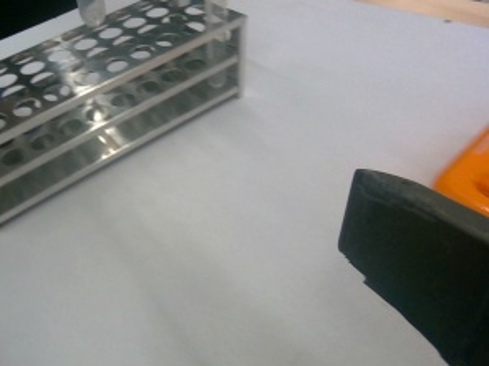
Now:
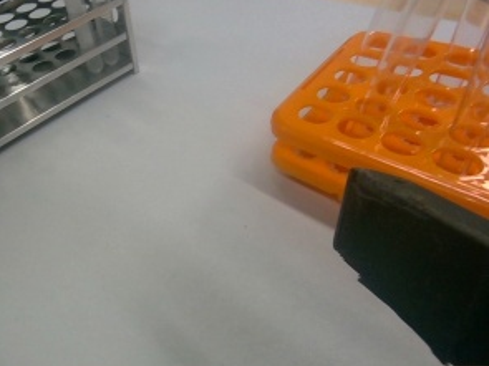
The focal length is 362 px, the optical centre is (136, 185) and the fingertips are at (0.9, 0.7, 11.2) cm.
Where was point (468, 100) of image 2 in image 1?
out of view
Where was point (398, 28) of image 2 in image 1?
out of view
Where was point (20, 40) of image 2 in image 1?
[131, 62]
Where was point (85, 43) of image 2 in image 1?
[193, 67]
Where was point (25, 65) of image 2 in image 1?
[128, 86]
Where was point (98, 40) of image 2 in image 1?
[207, 63]
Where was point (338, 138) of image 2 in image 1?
out of view
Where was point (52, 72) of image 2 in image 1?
[153, 97]
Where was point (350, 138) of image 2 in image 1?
out of view
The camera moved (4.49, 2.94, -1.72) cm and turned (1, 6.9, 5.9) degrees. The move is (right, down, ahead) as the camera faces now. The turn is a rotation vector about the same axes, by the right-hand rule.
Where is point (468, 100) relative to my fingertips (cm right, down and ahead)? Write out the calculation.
Match in image 1: out of view, so can't triangulate
Estimated depth ~ 18.2 cm
Right of the camera ~ 16.9 cm
Down from the camera ~ -4.3 cm
Offset = (right, down, depth) - fingertips = (16.9, -4.3, 18.2) - (0.9, 0.7, 11.2) = (16.0, -5.0, 7.0) cm
Would closing now pinch that exact spot? no
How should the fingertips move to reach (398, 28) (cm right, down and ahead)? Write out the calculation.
Match in image 1: out of view, so can't triangulate
Estimated depth ~ 16.8 cm
Right of the camera ~ 12.3 cm
Down from the camera ~ -7.4 cm
Offset = (right, down, depth) - fingertips = (12.3, -7.4, 16.8) - (0.9, 0.7, 11.2) = (11.4, -8.1, 5.6) cm
Would closing now pinch that exact spot? no
